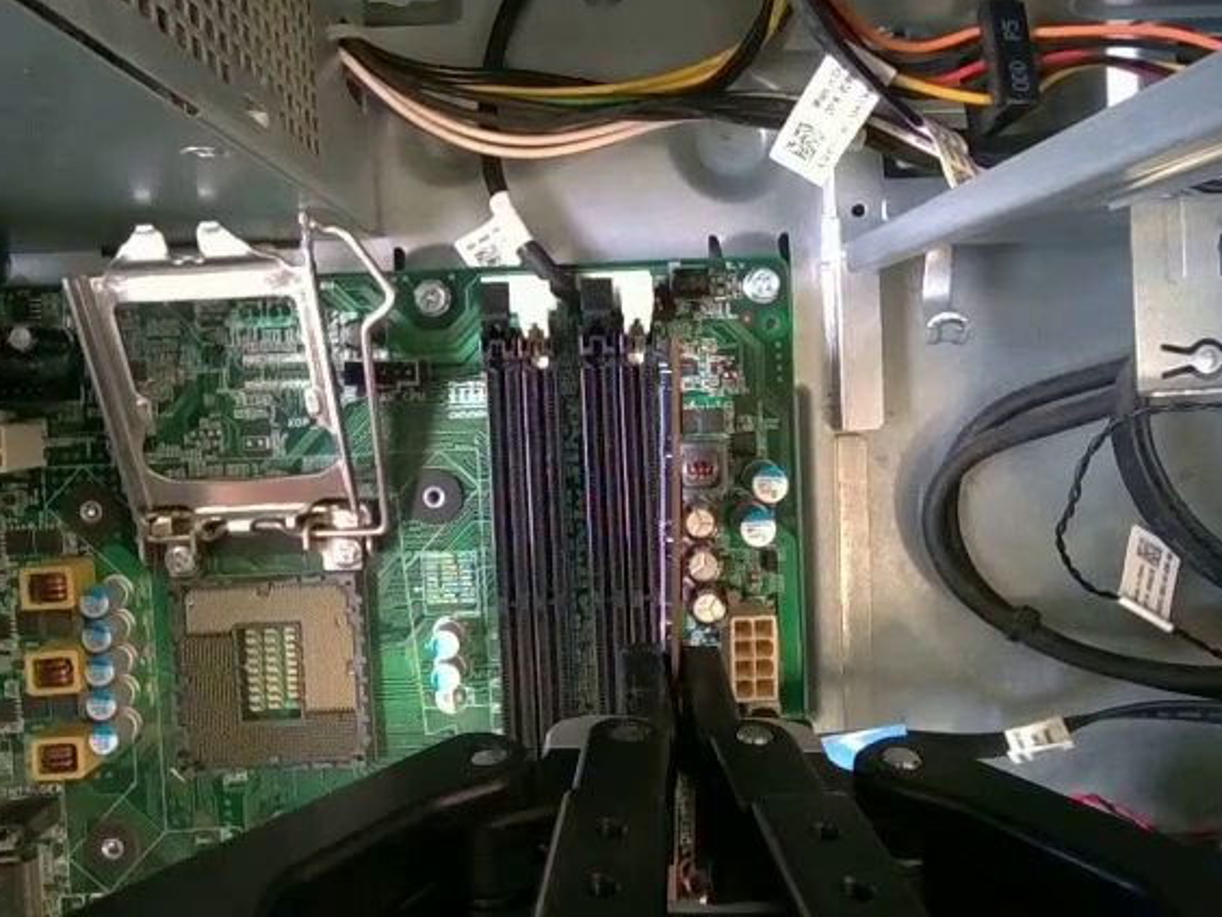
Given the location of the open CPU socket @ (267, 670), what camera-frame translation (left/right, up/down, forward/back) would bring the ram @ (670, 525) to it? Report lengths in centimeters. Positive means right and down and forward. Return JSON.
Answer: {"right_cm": -8.8, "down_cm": 3.3, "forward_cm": 0.7}
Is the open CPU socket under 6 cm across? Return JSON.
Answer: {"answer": true}
